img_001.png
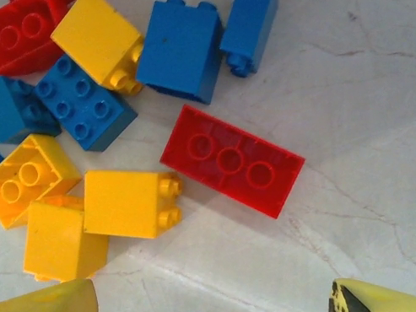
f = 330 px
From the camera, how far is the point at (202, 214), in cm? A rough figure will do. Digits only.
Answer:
18
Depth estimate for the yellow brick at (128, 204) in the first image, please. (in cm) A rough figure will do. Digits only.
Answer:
16
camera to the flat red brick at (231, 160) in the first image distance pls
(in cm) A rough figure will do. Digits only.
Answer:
16
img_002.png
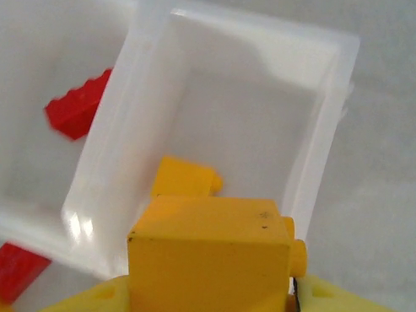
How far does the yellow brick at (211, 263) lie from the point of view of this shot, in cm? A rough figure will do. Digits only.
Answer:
7
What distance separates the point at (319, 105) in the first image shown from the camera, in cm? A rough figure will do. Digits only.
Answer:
17
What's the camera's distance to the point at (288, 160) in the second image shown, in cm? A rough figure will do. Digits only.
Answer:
25
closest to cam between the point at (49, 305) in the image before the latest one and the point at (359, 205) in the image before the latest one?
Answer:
point at (49, 305) in the image before the latest one
